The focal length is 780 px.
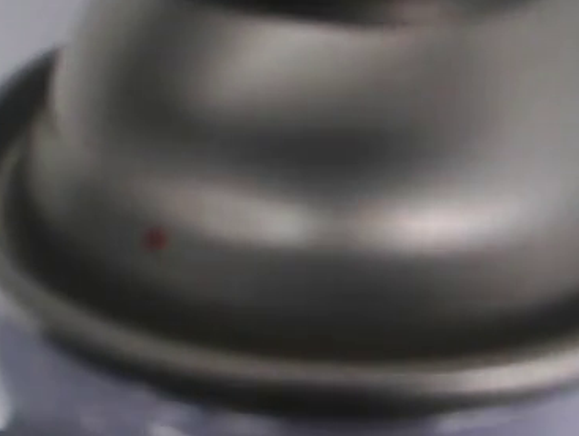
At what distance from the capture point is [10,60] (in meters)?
0.21

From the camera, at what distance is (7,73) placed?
0.694ft

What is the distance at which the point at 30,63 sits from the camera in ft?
0.70

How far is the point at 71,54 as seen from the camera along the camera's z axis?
0.707ft

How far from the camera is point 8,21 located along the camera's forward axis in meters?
0.21

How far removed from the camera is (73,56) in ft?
0.71

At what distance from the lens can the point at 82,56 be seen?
0.707 feet
